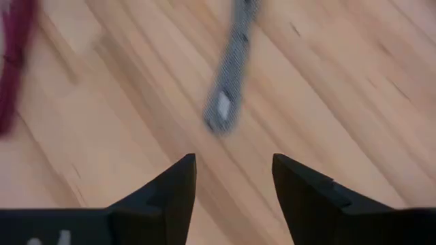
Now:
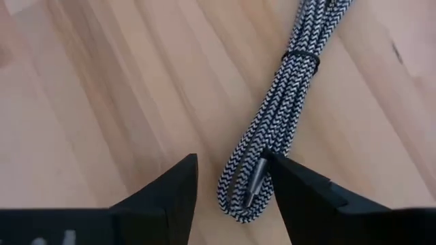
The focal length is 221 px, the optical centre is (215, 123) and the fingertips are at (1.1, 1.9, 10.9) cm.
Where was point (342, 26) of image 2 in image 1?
[260, 18]
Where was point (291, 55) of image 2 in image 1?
[231, 38]
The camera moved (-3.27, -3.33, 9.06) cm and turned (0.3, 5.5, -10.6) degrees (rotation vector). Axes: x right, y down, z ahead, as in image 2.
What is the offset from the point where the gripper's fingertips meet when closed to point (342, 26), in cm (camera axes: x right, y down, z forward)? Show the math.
Match in image 1: (260, 18)
Lens distortion: small
With the camera's turn undone = (260, 18) rotated by (-0.3, -5.5, 10.6) degrees = (256, 29)
Disparity in x = 256 - 342 = -86 px
Pixels from centre = 256 - 215 = 41 px
Depth = (focal length * move right - pixels from centre * move ahead) / disparity = (221 * (-3.27) - 41 * 9.06) / (-86) = (-722.67 - 371.46) / (-86) = -1094.13 / (-86) = 12.7 cm
Right of the camera = (x - centre x) * depth / focal length = (342 - 215) * 12.7 / 221 = 7.3 cm
Down from the camera = (y - centre y) * depth / focal length = (26 - 123) * 12.7 / 221 = -5.6 cm
Offset = (right, down, depth) - fingertips = (7.3, -5.6, 12.7) - (1.1, 1.9, 10.9) = (6.2, -7.5, 1.8) cm
Between the fingers? no
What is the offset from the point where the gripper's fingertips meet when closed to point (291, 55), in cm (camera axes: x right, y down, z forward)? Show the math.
Match in image 1: (231, 38)
Lens distortion: small
With the camera's turn undone = (231, 38) rotated by (-0.3, -5.5, 10.6) degrees = (225, 42)
Disparity in x = 225 - 291 = -66 px
Pixels from centre = 225 - 215 = 10 px
Depth = (focal length * move right - pixels from centre * move ahead) / disparity = (221 * (-3.27) - 10 * 9.06) / (-66) = (-722.67 - 90.6) / (-66) = -813.27 / (-66) = 12.3 cm
Right of the camera = (x - centre x) * depth / focal length = (291 - 215) * 12.3 / 221 = 4.2 cm
Down from the camera = (y - centre y) * depth / focal length = (55 - 123) * 12.3 / 221 = -3.8 cm
Offset = (right, down, depth) - fingertips = (4.2, -3.8, 12.3) - (1.1, 1.9, 10.9) = (3.1, -5.7, 1.4) cm
Between the fingers? no
